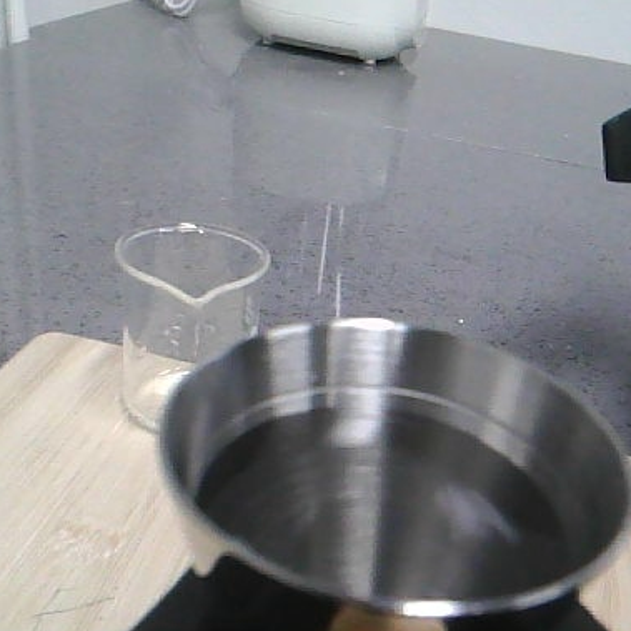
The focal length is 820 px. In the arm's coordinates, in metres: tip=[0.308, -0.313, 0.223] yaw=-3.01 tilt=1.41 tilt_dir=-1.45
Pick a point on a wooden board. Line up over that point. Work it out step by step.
Wooden board: pixel (19, 541)
Spot straight below the gripper: (366, 582)
Error right in the image ≈ -0.089 m
Error up in the image ≈ 0.092 m
Image right, in the arm's axes = (cos(yaw), sin(yaw)) = (cos(-3.01), sin(-3.01)) = (-0.991, -0.131)
Image up, in the arm's axes = (-sin(yaw), cos(yaw)) = (0.131, -0.991)
Move = error right * image right + error up * image up = -0.089 * (-0.991, -0.131) + 0.092 * (0.131, -0.991) = (0.100, -0.080) m
New position = tip + move = (0.308, -0.313) + (0.100, -0.080) = (0.408, -0.393) m
Distance to move = sqrt(0.100^2 + (-0.080)^2) = 0.128 m
Lined up to begin with (within 0.02 m)? 0.128 >= 0.02, so no
